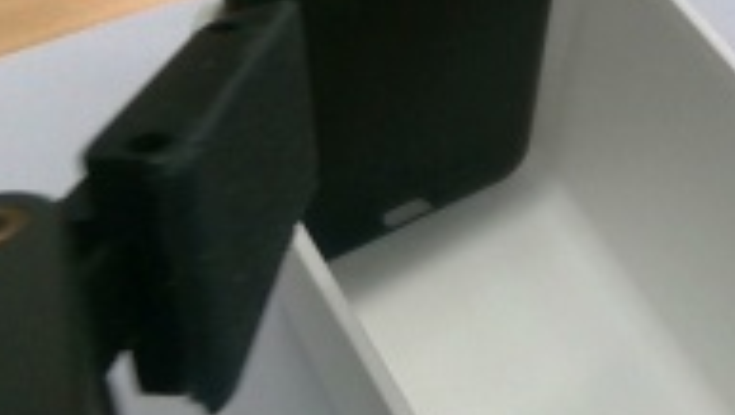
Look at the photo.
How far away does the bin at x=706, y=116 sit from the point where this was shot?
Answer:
170 millimeters
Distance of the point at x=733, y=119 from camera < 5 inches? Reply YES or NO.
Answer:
NO
